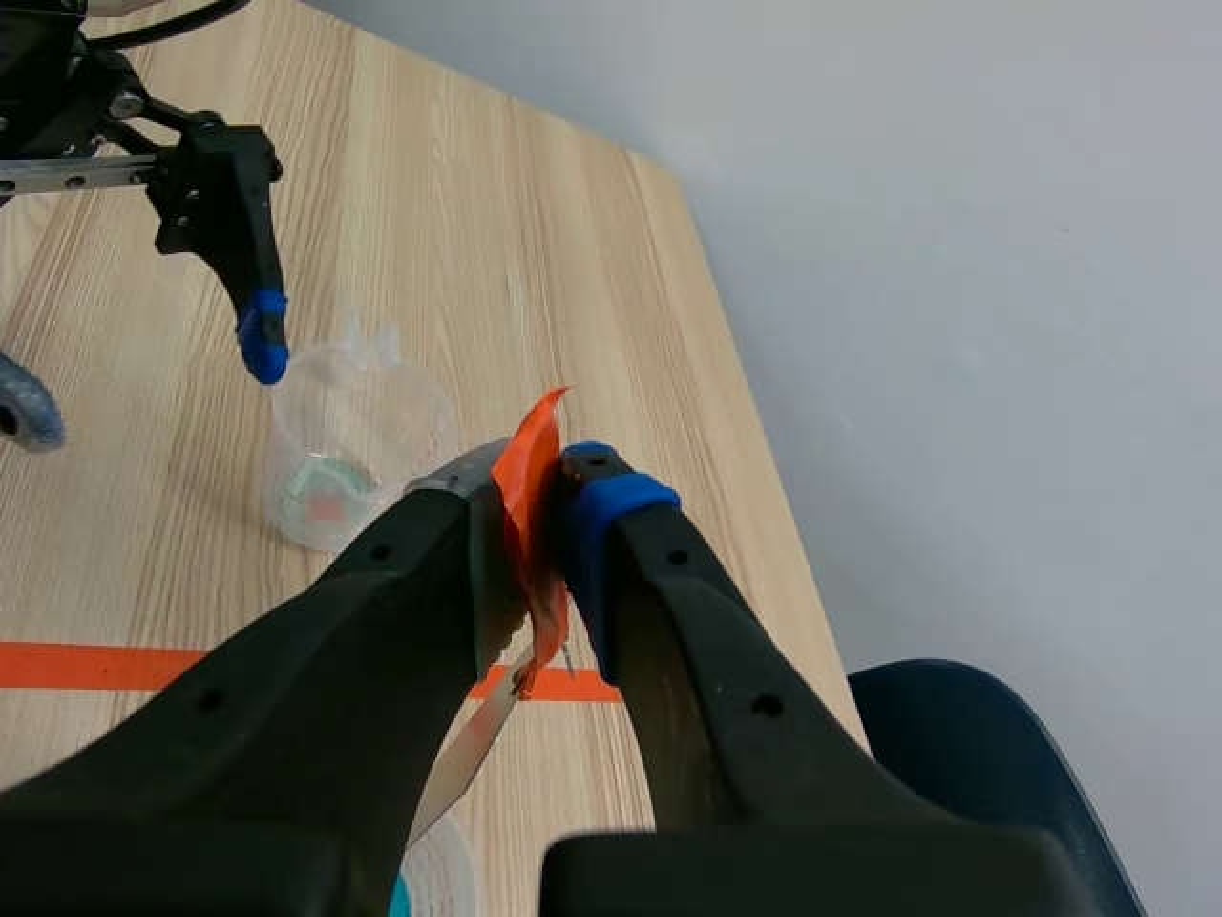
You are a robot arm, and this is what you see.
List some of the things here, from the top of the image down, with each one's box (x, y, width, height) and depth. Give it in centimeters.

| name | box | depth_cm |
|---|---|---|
| clear plastic cup | [263, 325, 195, 227] | 47.7 |
| dark blue chair | [850, 659, 294, 258] | 55.2 |

